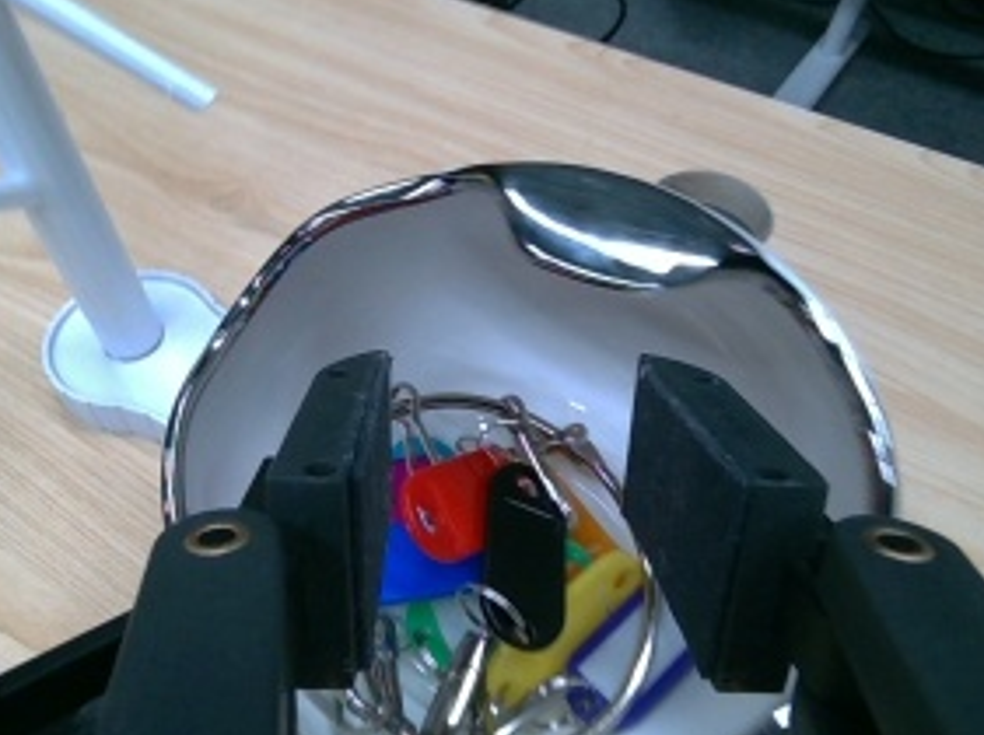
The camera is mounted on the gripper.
Tell me how wide the red key tag at x=442, y=495 is.
a: 0.7 inches
b: 2.5 inches
c: 1.4 inches
d: 4.6 inches
a
Tell me how far into the scene the white stand at x=127, y=334 sits, measured from the camera.
a: 57.5 inches
b: 17.3 inches
c: 9.5 inches
d: 31.5 inches
c
